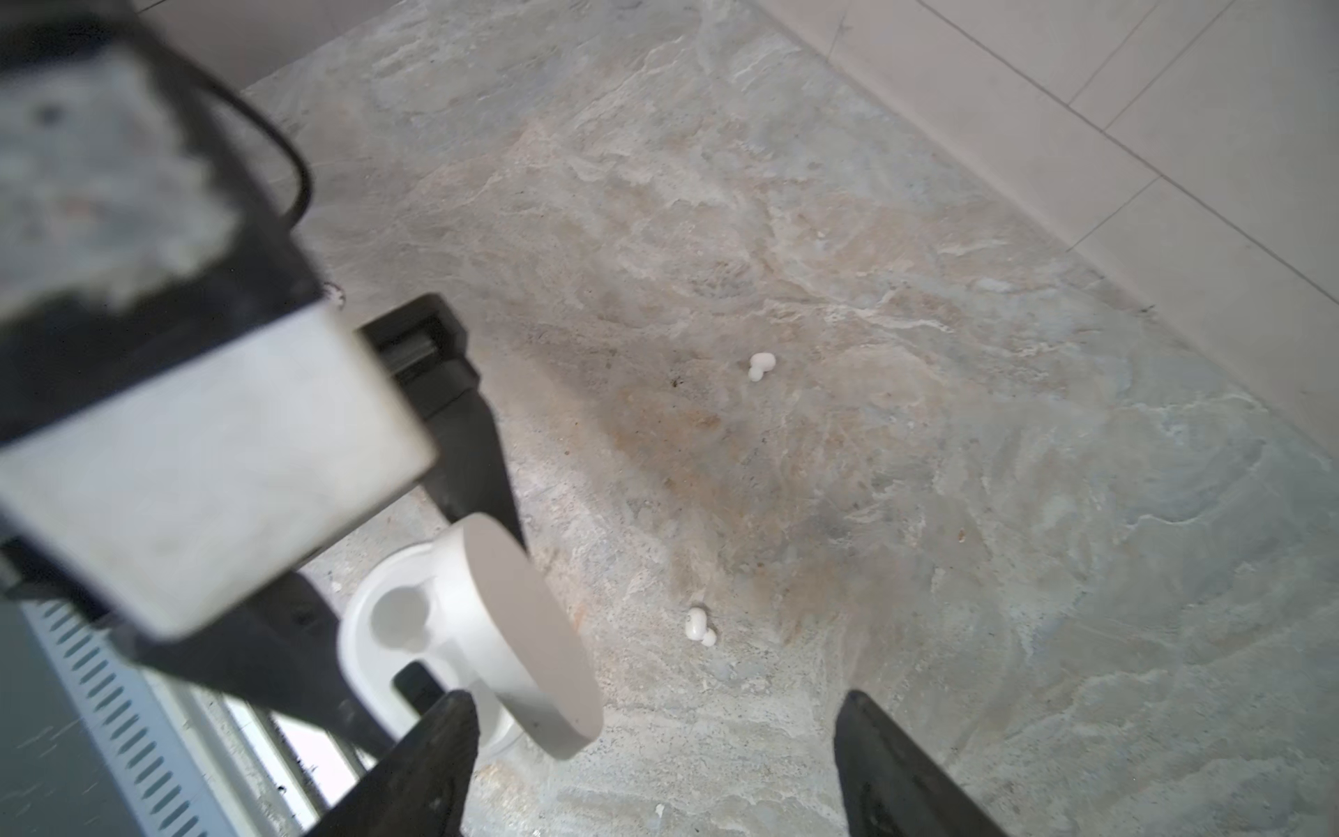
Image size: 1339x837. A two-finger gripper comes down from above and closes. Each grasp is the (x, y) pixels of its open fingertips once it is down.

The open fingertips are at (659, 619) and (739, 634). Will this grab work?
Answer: Yes

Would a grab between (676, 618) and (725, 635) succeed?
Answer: Yes

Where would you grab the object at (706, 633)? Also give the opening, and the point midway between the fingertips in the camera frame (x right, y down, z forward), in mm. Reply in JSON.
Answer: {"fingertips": [[695, 659], [704, 594]], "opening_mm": 43, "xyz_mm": [41, 122, 351]}

